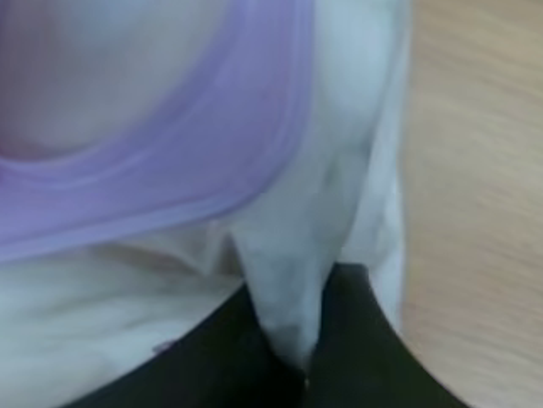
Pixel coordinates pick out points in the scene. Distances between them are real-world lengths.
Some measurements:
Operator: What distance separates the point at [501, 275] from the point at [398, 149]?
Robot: 0.045 m
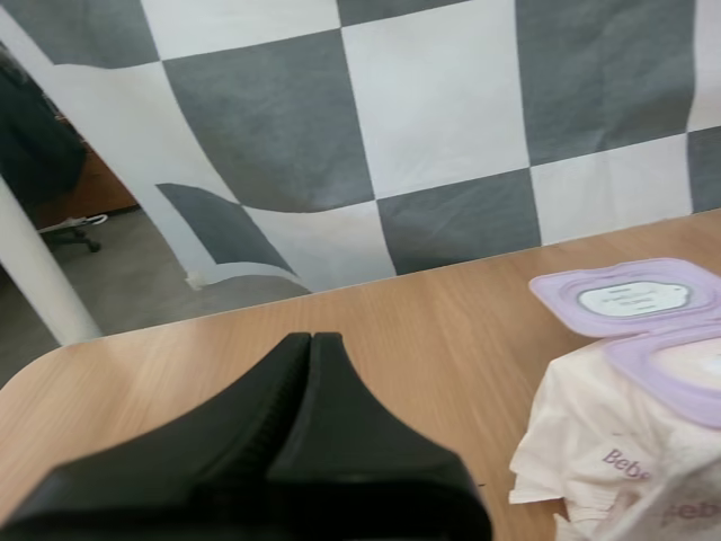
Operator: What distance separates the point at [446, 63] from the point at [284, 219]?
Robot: 0.209 m
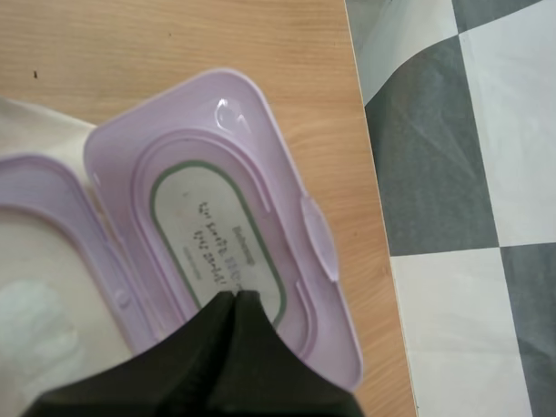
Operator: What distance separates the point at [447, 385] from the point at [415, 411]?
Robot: 0.037 m
